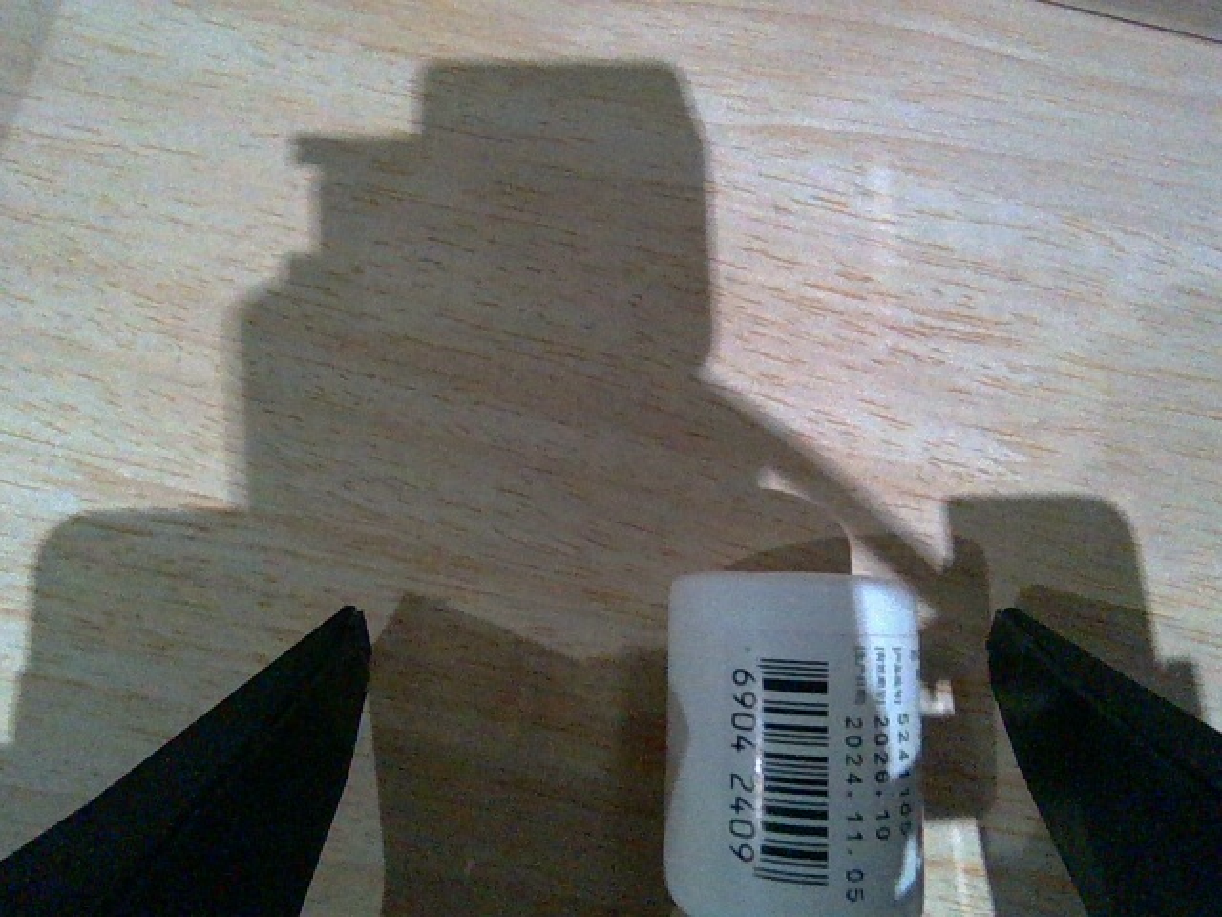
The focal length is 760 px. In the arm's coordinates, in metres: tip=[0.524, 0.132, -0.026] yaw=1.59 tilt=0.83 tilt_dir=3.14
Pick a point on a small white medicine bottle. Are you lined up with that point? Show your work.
Small white medicine bottle: at (793, 747)
Going straight down, the gripper lands at: (671, 638)
Error right in the image ≈ 0.011 m
Error up in the image ≈ -0.013 m
Image right, in the arm's axes = (cos(yaw), sin(yaw)) = (cos(1.59), sin(1.59)) = (-0.019, 1.000)
Image up, in the arm's axes = (-sin(yaw), cos(yaw)) = (-1.000, -0.019)
Move = error right × image right + error up × image up = 0.011 × (-0.019, 1.000) + (-0.013) × (-1.000, -0.019) = (0.013, 0.011) m
Target = tip + move = (0.524, 0.132) + (0.013, 0.011) = (0.537, 0.143) m
Length of the move = √(0.013² + 0.011²) = 0.017 m
Lined up (within 0.02 m)? 0.017 < 0.02, so yes
